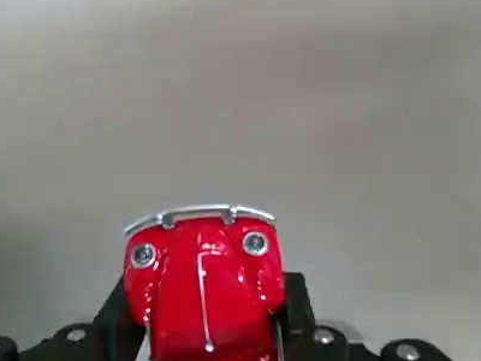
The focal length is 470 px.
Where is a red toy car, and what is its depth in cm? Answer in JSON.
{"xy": [202, 265], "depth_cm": 12.5}
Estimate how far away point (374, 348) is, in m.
0.370
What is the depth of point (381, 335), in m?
0.365
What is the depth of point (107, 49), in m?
0.273
